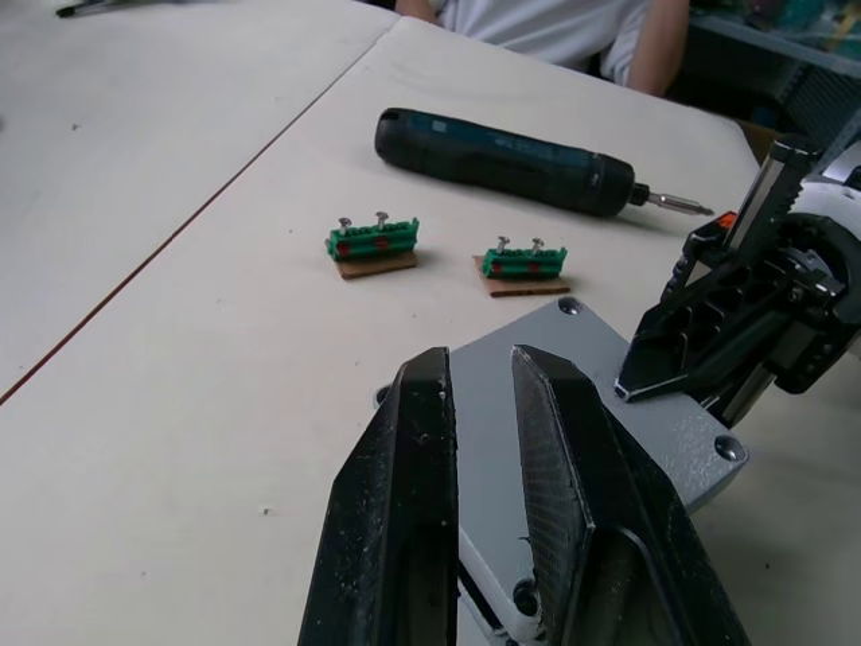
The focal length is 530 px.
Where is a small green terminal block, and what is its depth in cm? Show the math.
Location: (347, 242)
Edge pixels: (325, 243), (417, 227)
Apparent size = √((417 − 325)² + (243 − 227)²) = 93 px
True size ≈ 4.7 cm
Depth = focal length × true size ÷ apparent size = 530 × 4.7 ÷ 93 = 26.8 cm
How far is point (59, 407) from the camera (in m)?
0.185
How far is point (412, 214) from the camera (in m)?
0.315
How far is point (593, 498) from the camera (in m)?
0.061
